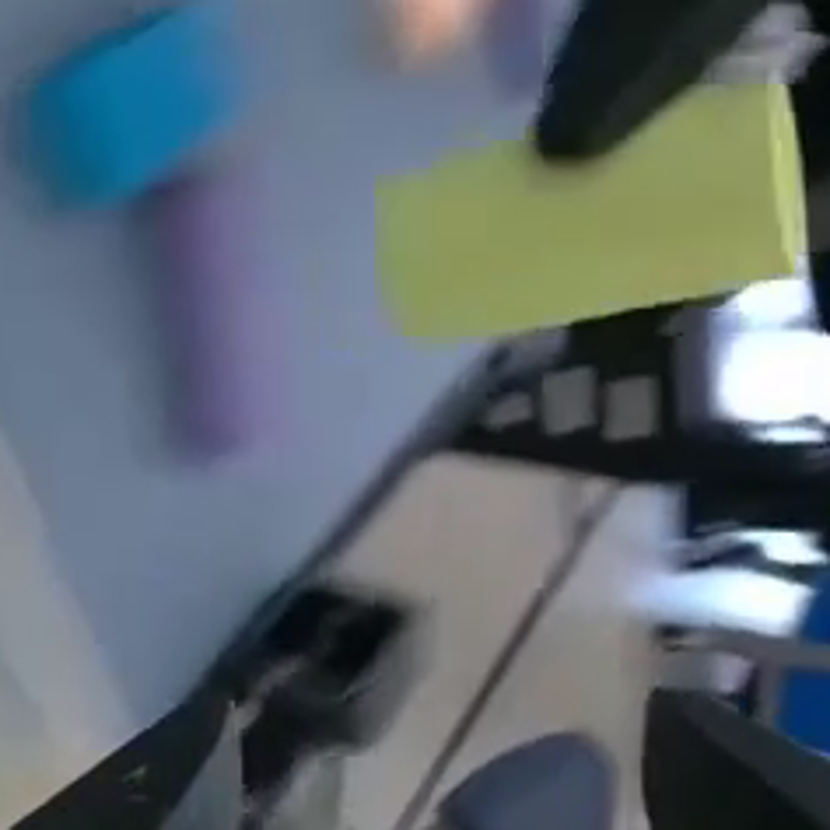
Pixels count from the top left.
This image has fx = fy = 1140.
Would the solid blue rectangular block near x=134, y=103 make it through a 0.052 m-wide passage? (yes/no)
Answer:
yes
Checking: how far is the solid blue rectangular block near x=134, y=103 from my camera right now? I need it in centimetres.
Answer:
Roughly 26.0 cm from the viewpoint.
